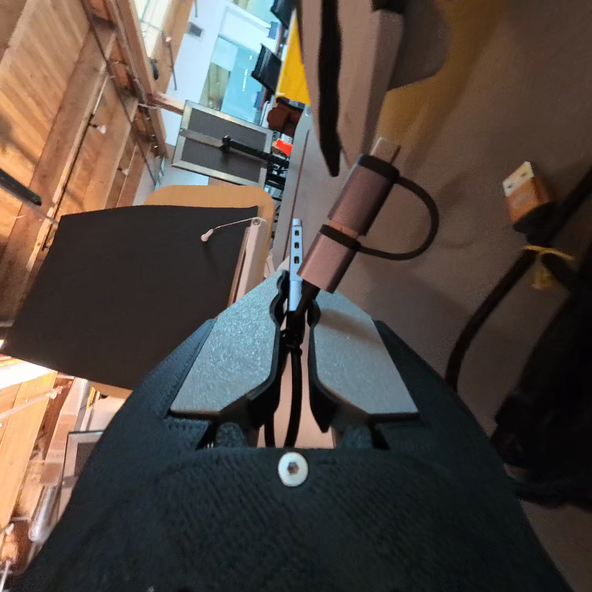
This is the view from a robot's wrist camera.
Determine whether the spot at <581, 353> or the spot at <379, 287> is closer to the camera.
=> The spot at <581, 353>
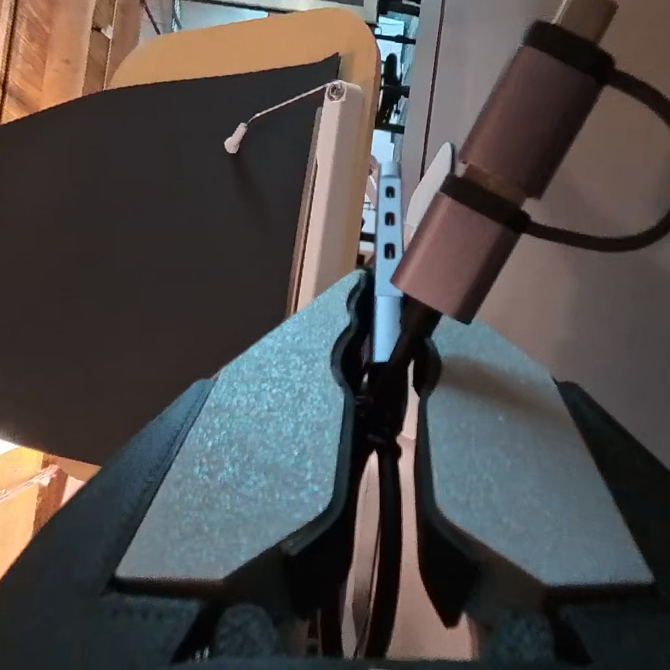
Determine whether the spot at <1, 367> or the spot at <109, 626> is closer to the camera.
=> The spot at <109, 626>
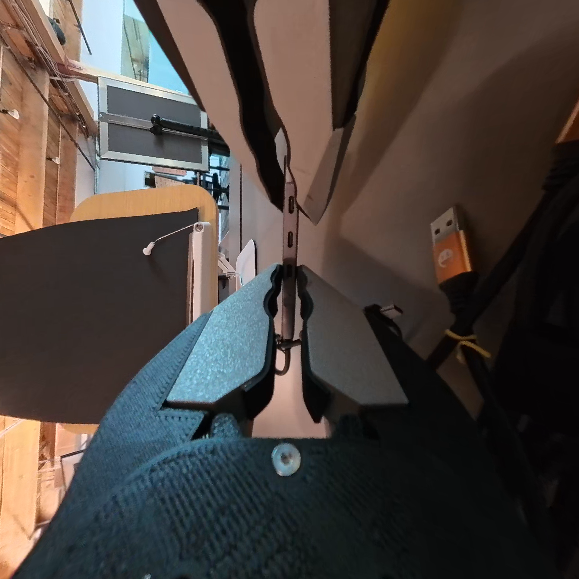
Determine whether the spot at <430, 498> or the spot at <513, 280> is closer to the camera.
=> The spot at <430, 498>
